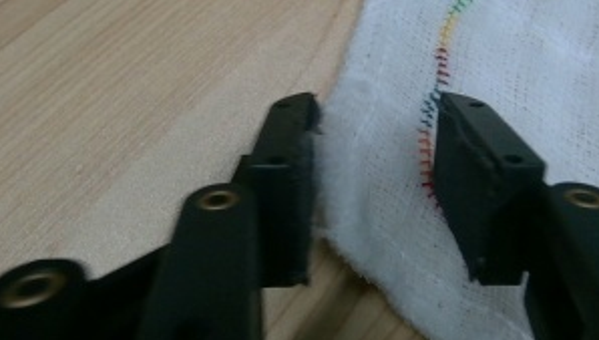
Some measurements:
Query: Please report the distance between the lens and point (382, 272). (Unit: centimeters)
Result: roughly 9.6 cm
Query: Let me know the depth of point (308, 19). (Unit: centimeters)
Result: roughly 12.8 cm
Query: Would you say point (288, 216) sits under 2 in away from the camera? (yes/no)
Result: no
